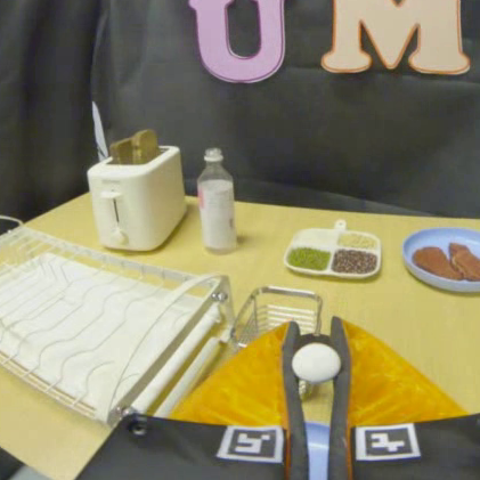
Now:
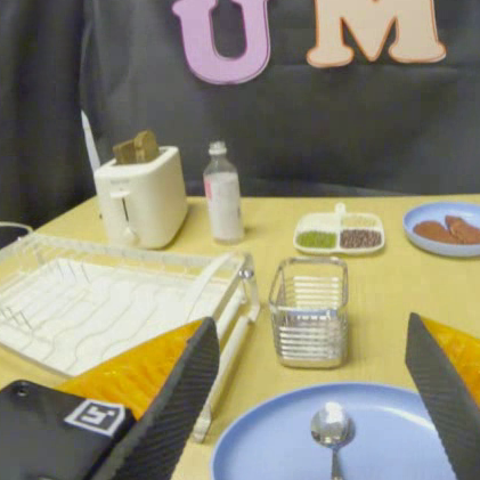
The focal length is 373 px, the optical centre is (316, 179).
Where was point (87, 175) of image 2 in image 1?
[86, 168]
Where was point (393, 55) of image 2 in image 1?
[413, 64]
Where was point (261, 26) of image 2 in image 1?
[277, 25]
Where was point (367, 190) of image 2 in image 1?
[376, 205]
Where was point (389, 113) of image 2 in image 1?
[404, 126]
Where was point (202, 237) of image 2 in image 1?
[195, 243]
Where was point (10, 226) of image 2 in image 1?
[1, 218]
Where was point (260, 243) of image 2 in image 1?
[251, 256]
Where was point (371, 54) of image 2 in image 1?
[389, 61]
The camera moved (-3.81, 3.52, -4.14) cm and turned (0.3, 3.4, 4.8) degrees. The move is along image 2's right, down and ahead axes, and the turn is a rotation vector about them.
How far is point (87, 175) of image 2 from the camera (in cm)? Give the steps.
Match in image 1: (86, 168)
Lens distortion: too large to triangulate
Estimated depth ~ 99.7 cm
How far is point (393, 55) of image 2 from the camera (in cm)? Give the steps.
Match in image 1: (413, 64)
Lens distortion: too large to triangulate
Estimated depth ~ 85.4 cm
